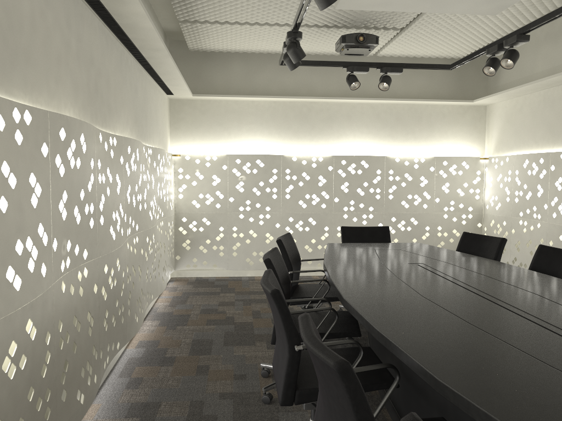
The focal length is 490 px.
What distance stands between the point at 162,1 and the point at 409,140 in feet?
10.2

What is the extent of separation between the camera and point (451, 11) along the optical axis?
9.46 ft

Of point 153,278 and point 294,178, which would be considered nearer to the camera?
point 153,278

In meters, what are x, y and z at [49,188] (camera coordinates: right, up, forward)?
(-0.86, 0.08, 1.81)

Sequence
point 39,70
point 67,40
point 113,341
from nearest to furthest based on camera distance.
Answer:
point 39,70 < point 67,40 < point 113,341

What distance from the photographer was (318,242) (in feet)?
18.3

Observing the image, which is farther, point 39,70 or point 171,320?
point 171,320

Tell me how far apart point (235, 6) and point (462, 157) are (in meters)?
3.20

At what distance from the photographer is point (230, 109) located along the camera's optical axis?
5.51 meters

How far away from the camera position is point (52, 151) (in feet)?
6.03

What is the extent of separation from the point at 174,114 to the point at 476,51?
3239 mm

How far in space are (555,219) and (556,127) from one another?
2.81 feet

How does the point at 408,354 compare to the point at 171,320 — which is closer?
the point at 408,354

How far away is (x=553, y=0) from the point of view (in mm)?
3613

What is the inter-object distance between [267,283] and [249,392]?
1003 millimetres

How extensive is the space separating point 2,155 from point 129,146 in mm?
1665

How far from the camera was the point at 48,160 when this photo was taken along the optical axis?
71.0 inches

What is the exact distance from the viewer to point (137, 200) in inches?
135

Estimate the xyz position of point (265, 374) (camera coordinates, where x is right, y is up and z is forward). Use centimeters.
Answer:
(-9, -95, 282)

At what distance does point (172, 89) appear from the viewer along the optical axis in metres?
4.80

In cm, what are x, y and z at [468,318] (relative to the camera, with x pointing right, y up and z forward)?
(69, -40, 179)

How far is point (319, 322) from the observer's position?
2627 millimetres

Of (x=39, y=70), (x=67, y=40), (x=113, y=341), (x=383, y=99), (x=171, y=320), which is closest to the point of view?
(x=39, y=70)
